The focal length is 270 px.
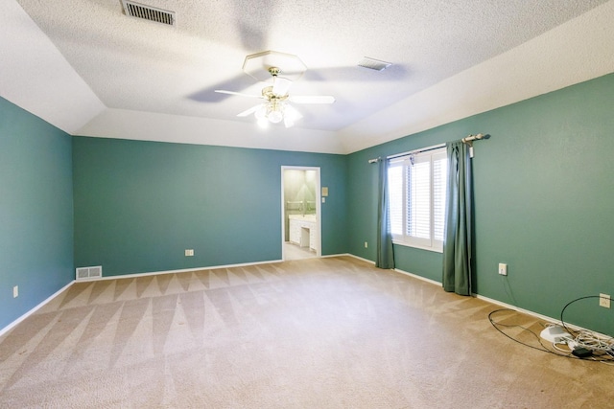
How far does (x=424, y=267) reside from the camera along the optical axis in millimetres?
4441

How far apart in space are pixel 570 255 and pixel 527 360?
1.28 m

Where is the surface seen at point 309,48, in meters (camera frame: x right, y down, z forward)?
(0.02, -1.47, 2.55)

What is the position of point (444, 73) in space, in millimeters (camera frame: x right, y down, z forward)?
(1562, -1491, 3088)

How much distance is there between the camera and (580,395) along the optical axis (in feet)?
5.96

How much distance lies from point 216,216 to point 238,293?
75.8 inches

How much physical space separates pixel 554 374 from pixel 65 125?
20.5 feet

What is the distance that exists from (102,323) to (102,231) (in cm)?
218

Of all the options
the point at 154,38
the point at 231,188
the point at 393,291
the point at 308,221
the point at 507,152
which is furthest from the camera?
the point at 308,221

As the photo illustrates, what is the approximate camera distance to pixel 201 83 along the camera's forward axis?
10.9 feet

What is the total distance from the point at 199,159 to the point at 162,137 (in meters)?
0.70

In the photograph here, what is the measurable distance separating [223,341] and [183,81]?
293 centimetres

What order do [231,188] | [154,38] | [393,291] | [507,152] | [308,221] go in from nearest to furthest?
[154,38], [507,152], [393,291], [231,188], [308,221]

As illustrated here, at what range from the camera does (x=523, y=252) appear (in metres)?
3.14

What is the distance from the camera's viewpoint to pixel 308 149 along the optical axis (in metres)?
5.99

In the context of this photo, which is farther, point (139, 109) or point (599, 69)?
point (139, 109)

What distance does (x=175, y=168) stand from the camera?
502 cm

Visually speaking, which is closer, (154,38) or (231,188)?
(154,38)

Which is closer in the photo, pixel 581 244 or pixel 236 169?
pixel 581 244

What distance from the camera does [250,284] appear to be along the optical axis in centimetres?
427

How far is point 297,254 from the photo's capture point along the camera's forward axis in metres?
6.58

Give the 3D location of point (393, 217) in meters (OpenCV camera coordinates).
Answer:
(1.62, 0.25, 5.09)

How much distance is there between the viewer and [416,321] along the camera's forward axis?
2.95 metres
